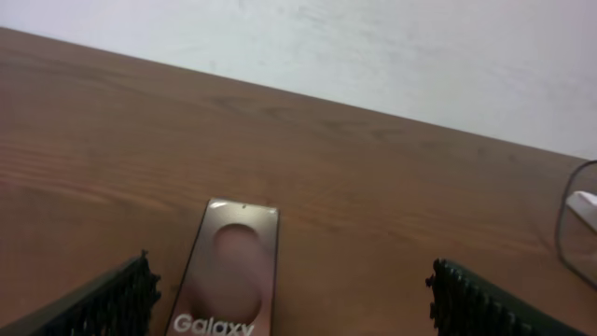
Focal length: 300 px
pixel (443, 190) z distance from camera (cm) = 46.6
depth at pixel (108, 314) (cm) = 7.1
pixel (502, 281) camera depth (cm) = 34.9
